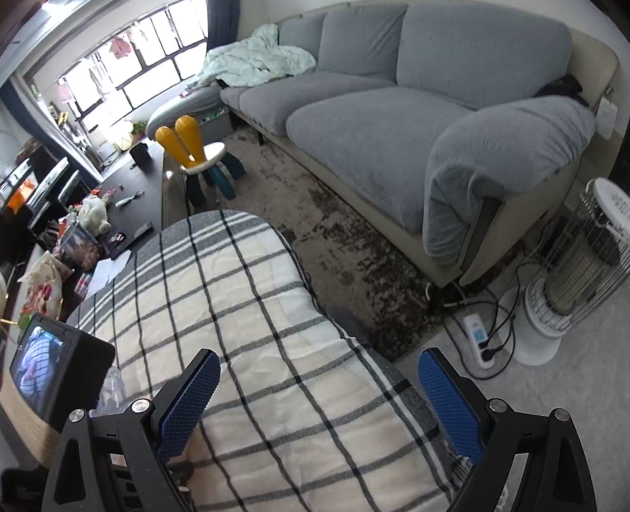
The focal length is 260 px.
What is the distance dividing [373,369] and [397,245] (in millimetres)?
537

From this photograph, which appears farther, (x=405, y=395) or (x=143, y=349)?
(x=143, y=349)

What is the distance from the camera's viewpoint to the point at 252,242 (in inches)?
13.74

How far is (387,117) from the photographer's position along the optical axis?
684 millimetres

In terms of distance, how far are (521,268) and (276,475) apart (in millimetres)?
992

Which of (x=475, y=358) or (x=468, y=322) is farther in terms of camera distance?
(x=468, y=322)

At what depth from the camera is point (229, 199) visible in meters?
1.300

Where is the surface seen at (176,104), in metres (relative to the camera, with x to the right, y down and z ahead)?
(-1.240, -1.402, 1.812)

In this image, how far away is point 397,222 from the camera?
0.589 m

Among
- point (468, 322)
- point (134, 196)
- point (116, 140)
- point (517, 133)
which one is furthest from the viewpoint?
point (116, 140)

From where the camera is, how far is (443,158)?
0.321 meters

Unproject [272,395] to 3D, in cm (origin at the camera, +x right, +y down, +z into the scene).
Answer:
(-4.1, 13.2, 22.1)

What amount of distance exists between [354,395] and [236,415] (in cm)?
11.9

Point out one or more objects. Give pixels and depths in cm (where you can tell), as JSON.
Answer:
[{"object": "yellow stool", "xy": [197, 157], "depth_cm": 112.0}, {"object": "grey sofa", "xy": [399, 99], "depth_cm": 80.1}, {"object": "cluttered dark low table", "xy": [143, 208], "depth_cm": 70.7}, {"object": "heater", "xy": [585, 267]}]

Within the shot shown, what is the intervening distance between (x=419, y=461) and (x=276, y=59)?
209.7 cm

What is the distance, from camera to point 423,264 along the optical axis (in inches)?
24.51

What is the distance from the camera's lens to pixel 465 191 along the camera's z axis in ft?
1.041

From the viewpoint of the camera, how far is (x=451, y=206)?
367 mm
